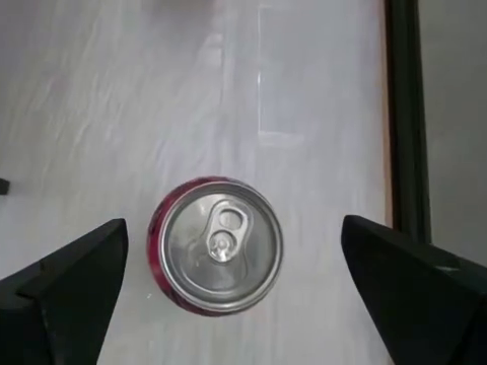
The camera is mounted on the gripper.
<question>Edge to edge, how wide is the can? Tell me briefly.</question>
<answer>Something like 6.3 centimeters.</answer>
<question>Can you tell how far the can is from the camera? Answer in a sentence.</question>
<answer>The camera is 15.4 centimeters from the can.</answer>
